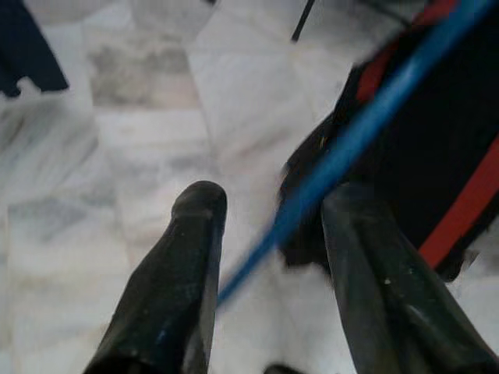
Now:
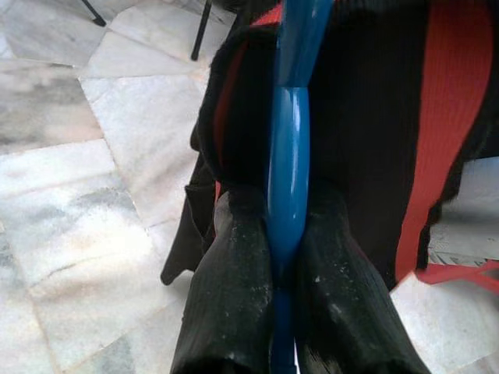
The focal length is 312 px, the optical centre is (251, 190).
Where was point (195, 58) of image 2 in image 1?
[295, 40]
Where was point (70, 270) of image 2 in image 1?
[159, 221]
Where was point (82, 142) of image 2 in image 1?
[182, 110]
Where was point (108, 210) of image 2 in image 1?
[197, 174]
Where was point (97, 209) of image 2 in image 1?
[187, 171]
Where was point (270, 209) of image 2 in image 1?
moved
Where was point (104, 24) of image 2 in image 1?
[213, 2]
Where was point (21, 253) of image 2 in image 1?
[122, 199]
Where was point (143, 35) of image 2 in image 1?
[248, 14]
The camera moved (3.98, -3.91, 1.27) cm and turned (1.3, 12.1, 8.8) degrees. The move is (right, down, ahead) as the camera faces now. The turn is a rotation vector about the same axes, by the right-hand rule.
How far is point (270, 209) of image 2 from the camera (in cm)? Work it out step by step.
Match in image 1: it moved, so can't triangulate
Depth ~ 6.9 cm
